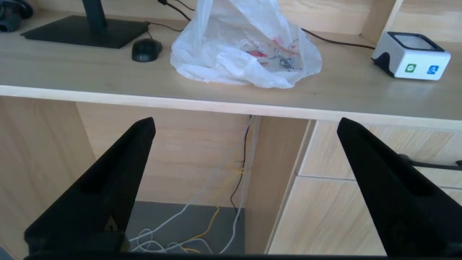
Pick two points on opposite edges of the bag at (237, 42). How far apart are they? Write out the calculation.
True size ≈ 29.3 cm
Edge pixels: (175, 40), (314, 45)
Apparent size = √((314 - 175)² + (45 - 40)²) = 139 px
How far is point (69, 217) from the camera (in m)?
0.069
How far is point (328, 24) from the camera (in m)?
0.750
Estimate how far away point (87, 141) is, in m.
1.051
